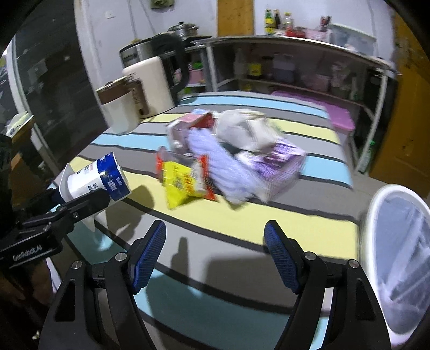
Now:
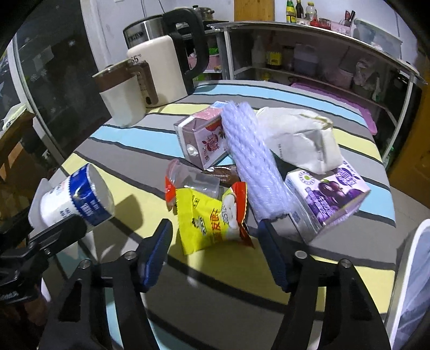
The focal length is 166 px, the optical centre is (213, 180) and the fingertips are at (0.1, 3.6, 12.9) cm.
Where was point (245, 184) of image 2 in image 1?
[206, 157]
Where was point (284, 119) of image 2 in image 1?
[229, 117]
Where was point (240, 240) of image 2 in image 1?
[206, 191]
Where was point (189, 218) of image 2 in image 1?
[172, 181]
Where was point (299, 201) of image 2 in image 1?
[246, 169]
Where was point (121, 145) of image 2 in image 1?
[120, 147]
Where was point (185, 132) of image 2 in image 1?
[173, 131]
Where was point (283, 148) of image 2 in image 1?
[230, 137]
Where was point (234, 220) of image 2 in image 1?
[200, 178]
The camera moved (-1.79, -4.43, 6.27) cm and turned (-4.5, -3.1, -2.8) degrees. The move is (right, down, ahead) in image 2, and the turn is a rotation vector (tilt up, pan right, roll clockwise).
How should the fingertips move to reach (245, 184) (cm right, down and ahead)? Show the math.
In image 1: (206, 157)
Lens distortion: small
With the camera's turn undone = (206, 157) rotated by (4.5, 3.1, 2.8) degrees = (216, 143)
Parallax in y = 143 − 184 = -41 px
Pixels from centre = 143 − 180 = -37 px
Depth = (focal length × move down − pixels from centre × move ahead) / parallax = (166 × (-4.43) − (-37) × 6.27) / (-41) = (-735.38 − (-231.99)) / (-41) = -503.39 / (-41) = 12.3 cm
Right of the camera = (x − centre x) × depth / focal length = (245 − 213) × 12.3 / 166 = 2.4 cm
Down from the camera = (y − centre y) × depth / focal length = (184 − 180) × 12.3 / 166 = 0.3 cm
From the fingertips = (right, down, depth) − fingertips = (2.4, 0.3, 12.3) − (0.1, 3.6, 12.9) = (2.3, -3.3, -0.6) cm
Between the fingers? no
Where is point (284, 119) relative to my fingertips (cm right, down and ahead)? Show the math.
In image 1: (229, 117)
Lens distortion: too large to triangulate
Depth ≈ 12.7 cm
Right of the camera ≈ 6.2 cm
Down from the camera ≈ -5.3 cm
From the fingertips = (right, down, depth) − fingertips = (6.2, -5.3, 12.7) − (0.1, 3.6, 12.9) = (6.1, -8.9, -0.2) cm
Between the fingers? no
